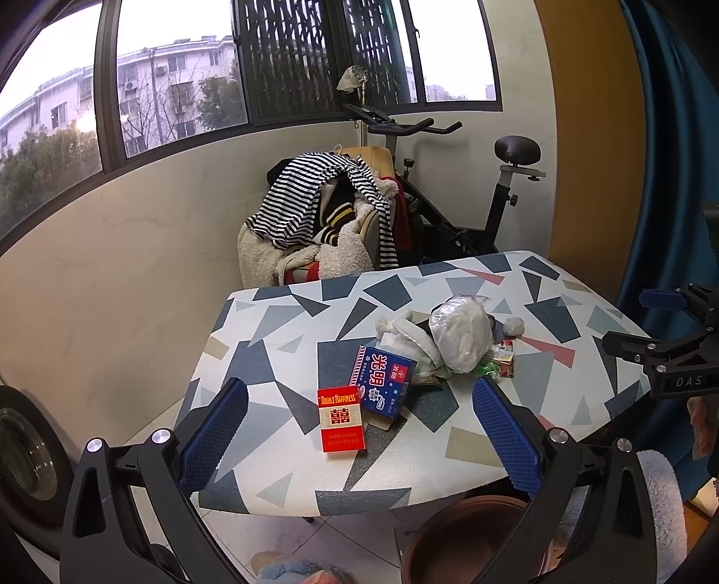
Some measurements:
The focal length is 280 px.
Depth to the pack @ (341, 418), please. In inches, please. roughly 13.1 in
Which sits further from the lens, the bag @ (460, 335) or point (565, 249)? point (565, 249)
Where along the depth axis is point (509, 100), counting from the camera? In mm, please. roughly 918 mm
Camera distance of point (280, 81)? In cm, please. roughly 119.6 cm
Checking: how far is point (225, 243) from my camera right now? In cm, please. roughly 108.5 cm
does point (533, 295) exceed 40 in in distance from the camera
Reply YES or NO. NO
